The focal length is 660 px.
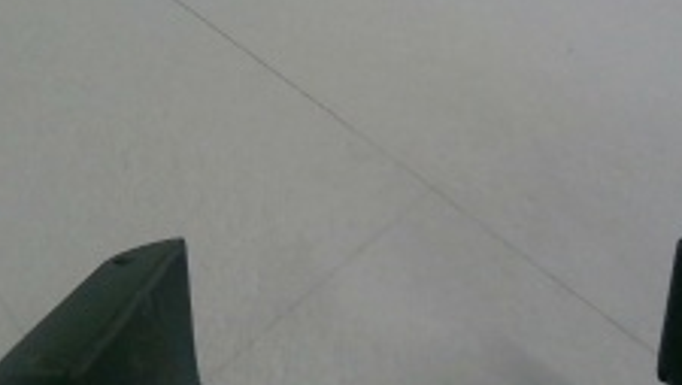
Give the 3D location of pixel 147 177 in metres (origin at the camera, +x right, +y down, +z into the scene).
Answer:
(-0.051, -0.004, 0.178)

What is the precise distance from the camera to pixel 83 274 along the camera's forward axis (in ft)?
0.529

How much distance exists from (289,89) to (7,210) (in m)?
0.082

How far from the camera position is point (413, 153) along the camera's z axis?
17.2 cm

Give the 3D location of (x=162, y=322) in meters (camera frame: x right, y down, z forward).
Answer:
(-0.023, 0.017, 0.086)

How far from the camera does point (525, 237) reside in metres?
0.152

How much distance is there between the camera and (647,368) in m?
0.130

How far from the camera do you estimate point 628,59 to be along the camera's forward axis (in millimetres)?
183

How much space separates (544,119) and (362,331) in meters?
0.076

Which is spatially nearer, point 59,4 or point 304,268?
point 304,268

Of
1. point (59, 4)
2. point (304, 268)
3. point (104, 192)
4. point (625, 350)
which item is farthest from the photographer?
point (59, 4)

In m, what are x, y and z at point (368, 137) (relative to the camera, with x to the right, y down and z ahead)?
(0.007, -0.014, 0.176)

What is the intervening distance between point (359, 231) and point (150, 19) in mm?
109

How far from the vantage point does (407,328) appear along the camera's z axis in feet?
0.468

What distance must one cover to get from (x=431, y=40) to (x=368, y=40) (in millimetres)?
19

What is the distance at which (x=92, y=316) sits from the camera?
7.5 cm

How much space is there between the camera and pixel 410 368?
137 mm

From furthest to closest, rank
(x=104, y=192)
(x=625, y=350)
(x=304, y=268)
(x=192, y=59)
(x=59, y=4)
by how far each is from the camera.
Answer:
1. (x=59, y=4)
2. (x=192, y=59)
3. (x=104, y=192)
4. (x=304, y=268)
5. (x=625, y=350)

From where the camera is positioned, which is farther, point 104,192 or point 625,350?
point 104,192

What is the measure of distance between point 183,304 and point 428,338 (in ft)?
0.210

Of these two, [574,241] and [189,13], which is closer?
[574,241]

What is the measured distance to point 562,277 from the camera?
14.5 cm

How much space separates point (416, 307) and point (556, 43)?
3.64 inches
